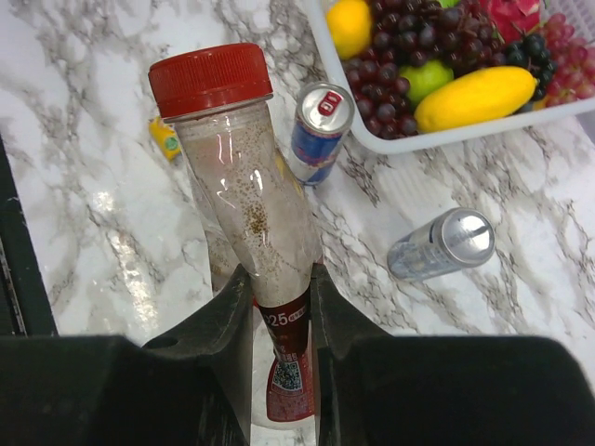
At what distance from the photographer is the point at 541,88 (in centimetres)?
42.0

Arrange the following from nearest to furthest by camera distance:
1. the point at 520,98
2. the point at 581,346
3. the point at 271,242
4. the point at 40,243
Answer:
the point at 271,242 < the point at 520,98 < the point at 40,243 < the point at 581,346

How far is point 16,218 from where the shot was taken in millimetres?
404

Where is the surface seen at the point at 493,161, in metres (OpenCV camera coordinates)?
(0.254, -0.084, 0.476)

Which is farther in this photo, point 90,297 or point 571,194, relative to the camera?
point 571,194

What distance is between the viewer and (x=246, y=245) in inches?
4.85

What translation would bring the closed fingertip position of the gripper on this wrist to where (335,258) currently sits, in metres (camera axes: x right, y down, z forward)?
(0.047, 0.019, 0.274)

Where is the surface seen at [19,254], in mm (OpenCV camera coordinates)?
(-307, 32, 396)

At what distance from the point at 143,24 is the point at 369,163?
1.149 ft

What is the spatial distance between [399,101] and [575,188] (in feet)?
0.91

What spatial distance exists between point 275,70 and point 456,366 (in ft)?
1.64

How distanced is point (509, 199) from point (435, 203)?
101mm

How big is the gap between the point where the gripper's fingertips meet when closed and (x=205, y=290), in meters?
0.28

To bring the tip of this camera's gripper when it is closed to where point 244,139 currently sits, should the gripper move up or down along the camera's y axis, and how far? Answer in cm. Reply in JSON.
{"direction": "up", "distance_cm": 4.8}

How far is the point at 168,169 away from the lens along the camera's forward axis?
432 millimetres

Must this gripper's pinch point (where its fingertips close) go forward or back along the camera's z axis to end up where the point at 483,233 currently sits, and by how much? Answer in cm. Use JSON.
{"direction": "forward", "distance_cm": 14.3}

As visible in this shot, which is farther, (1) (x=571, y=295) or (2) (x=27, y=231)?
(1) (x=571, y=295)

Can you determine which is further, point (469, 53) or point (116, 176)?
point (116, 176)

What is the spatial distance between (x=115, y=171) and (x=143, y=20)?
21.6 cm

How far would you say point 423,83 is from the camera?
0.41 m

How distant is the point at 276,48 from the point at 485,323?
1.427 ft

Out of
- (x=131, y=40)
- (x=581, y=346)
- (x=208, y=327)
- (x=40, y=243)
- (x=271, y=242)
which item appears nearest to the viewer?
(x=208, y=327)

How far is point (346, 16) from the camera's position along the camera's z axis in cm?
42.5

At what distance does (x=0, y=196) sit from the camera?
40.9 centimetres

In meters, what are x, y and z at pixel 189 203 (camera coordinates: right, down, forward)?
(-0.129, -0.026, 0.425)

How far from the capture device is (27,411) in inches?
1.21

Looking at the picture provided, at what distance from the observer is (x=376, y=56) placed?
430 millimetres
